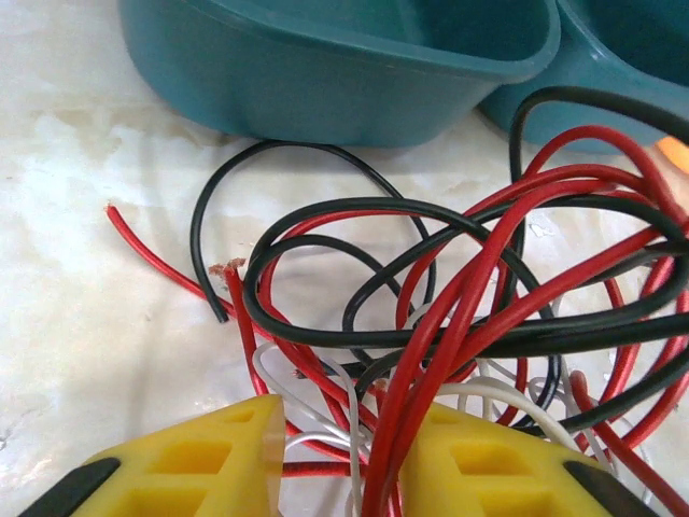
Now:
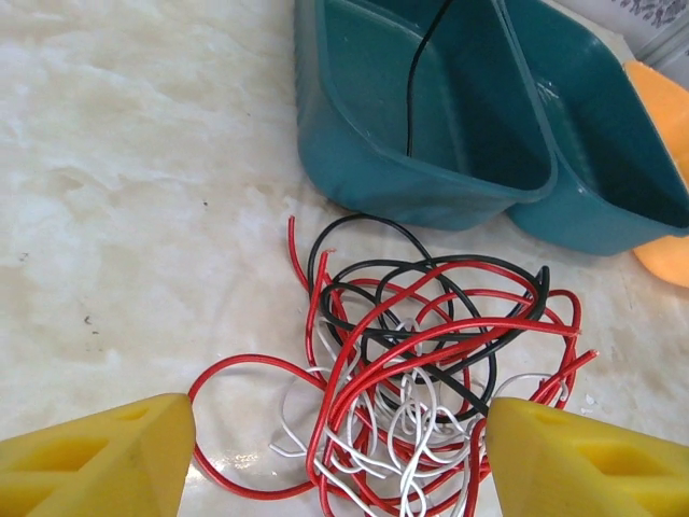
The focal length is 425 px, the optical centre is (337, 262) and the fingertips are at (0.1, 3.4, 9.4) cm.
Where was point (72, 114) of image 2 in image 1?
out of view
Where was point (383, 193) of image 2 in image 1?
[293, 101]
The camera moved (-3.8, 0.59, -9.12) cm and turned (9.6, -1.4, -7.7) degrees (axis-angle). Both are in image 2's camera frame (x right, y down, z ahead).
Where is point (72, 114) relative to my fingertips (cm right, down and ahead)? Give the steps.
Match in image 1: out of view, so can't triangulate
Depth: about 21.0 cm
Right of the camera: about -13.3 cm
Down from the camera: about -7.4 cm
From the fingertips = (right, down, depth) - fingertips = (-13.3, -7.4, 21.0) - (0.1, 3.4, 9.4) = (-13.4, -10.8, 11.6) cm
Is that point where the fingertips would close? no
